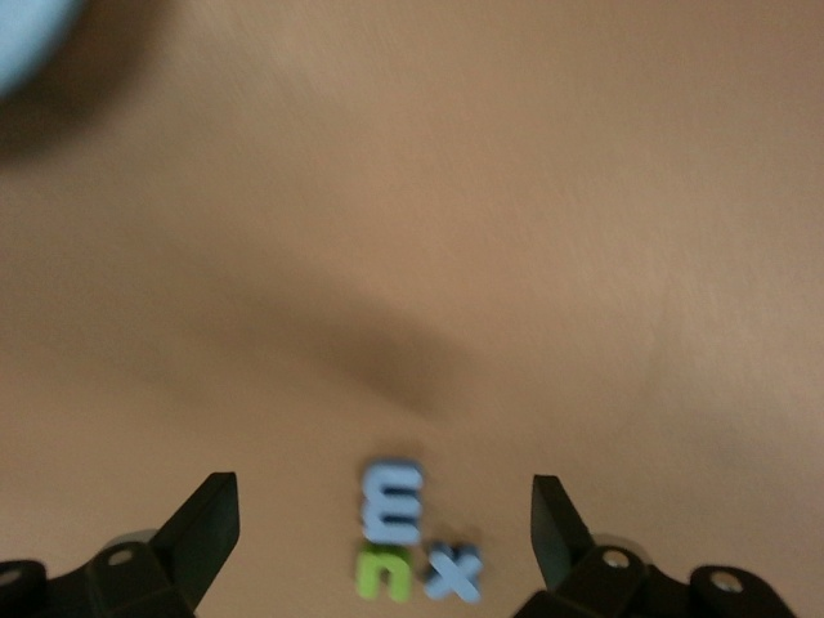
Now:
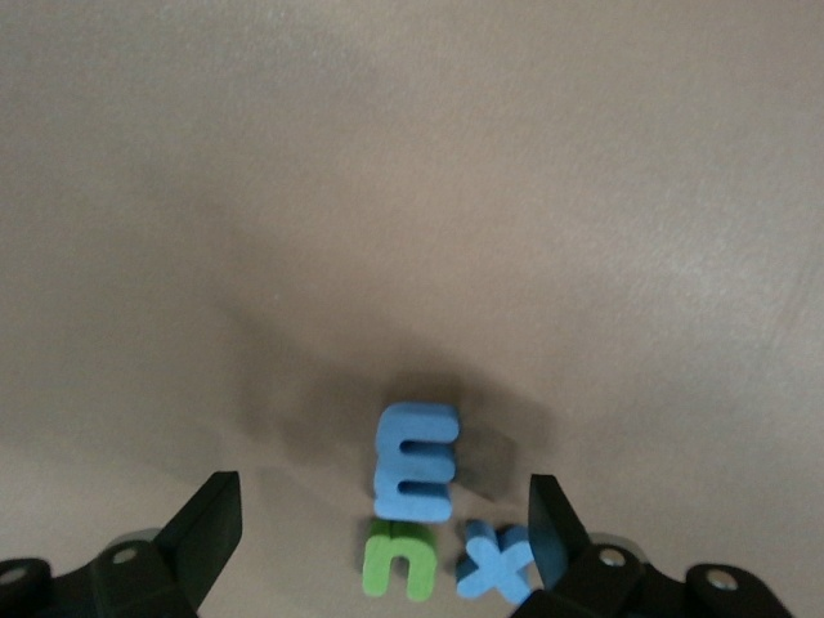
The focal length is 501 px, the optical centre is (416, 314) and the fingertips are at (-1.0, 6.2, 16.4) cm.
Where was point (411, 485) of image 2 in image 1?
[390, 518]
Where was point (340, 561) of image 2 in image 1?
[339, 573]
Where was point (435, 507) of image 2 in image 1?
[409, 533]
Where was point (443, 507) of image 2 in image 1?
[414, 533]
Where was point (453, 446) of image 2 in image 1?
[419, 491]
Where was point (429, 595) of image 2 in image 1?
[407, 597]
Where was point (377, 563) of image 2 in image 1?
[368, 574]
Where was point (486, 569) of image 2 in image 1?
[446, 577]
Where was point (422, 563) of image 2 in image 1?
[400, 573]
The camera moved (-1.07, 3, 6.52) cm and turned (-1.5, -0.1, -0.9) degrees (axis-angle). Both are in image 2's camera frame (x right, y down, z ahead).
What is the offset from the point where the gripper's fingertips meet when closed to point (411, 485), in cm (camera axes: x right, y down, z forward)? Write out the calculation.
Same point in image 1: (390, 518)
Lens distortion: small
Corrected for the turn = (390, 518) rotated by (1.5, 0.1, 0.9) degrees = (388, 502)
Disparity in x = 388 - 411 = -23 px
Pixels from centre = 388 - 416 = -28 px
Depth = (focal length × move right - pixels from centre × move ahead) / disparity = (501 × (-1.07) - (-28) × 6.52) / (-23) = (-536.07 - (-182.56)) / (-23) = -353.51 / (-23) = 15.4 cm
Right of the camera = (x - centre x) × depth / focal length = (411 - 416) × 15.4 / 501 = -0.2 cm
Down from the camera = (y - centre y) × depth / focal length = (485 - 314) × 15.4 / 501 = 5.3 cm
Offset = (right, down, depth) - fingertips = (-0.2, 5.3, 15.4) - (-1.0, 6.2, 16.4) = (0.8, -0.9, -1.0) cm
Between the fingers? maybe
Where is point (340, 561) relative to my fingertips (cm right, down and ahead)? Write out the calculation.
Same point in image 1: (339, 573)
Lens distortion: small
Corrected for the turn = (339, 573) rotated by (1.5, 0.1, 0.9) degrees = (337, 555)
Disparity in y = 555 - 561 = -6 px, too small to triangulate
Estimated depth ≈ 16.8 cm
Right of the camera = (x - centre x) × depth / focal length = (340 - 416) × 16.8 / 501 = -2.5 cm
Down from the camera = (y - centre y) × depth / focal length = (561 - 314) × 16.8 / 501 = 8.3 cm
Offset = (right, down, depth) - fingertips = (-2.5, 8.3, 16.8) - (-1.0, 6.2, 16.4) = (-1.5, 2.1, 0.4) cm
Between the fingers? no
